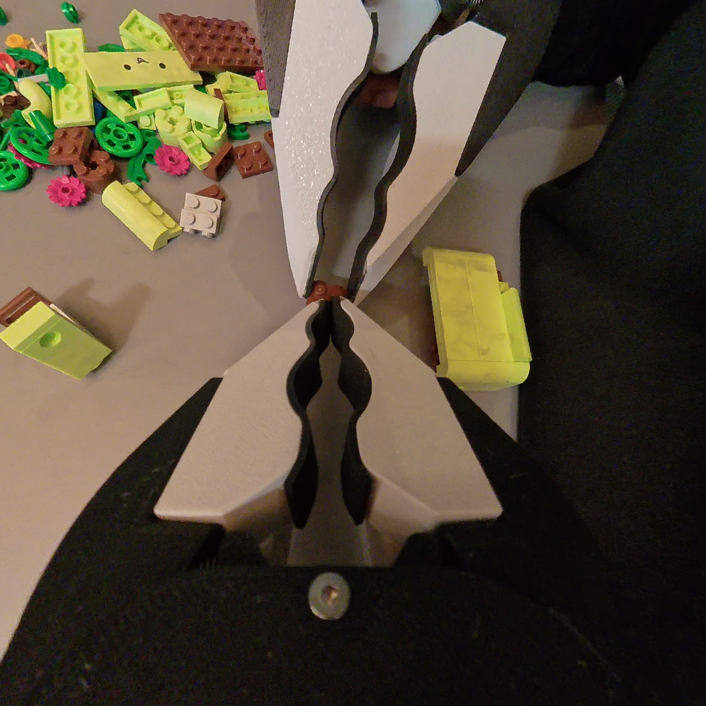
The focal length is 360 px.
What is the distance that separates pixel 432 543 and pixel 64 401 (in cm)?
15.0

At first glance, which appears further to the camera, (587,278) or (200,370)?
(587,278)

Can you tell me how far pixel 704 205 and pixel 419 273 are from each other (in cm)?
11.5

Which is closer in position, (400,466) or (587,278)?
(400,466)

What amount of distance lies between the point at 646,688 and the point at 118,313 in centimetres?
18.2

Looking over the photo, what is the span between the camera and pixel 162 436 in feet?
0.256

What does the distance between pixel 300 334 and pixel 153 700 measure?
86 millimetres

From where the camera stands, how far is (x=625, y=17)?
8.35 inches

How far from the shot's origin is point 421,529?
6.6 centimetres

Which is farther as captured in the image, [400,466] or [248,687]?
[400,466]

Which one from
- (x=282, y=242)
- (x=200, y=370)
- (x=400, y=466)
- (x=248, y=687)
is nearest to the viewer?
(x=248, y=687)

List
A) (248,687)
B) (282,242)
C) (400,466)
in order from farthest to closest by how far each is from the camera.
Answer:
(282,242), (400,466), (248,687)

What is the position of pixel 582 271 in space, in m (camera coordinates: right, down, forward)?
(0.111, -0.040, 0.180)

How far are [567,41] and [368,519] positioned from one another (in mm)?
289

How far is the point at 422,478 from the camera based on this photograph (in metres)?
0.072

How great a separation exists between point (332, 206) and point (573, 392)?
0.145 meters

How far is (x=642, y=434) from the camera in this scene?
145mm

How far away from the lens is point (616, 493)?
0.142 m

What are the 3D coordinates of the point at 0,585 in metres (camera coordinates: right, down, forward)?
(-0.124, 0.082, 0.119)

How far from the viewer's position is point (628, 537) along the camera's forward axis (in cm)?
13.4

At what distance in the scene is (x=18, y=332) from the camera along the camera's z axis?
0.107 metres

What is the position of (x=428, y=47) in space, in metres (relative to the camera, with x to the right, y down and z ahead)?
(0.023, -0.096, 0.113)

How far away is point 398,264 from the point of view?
0.612 feet
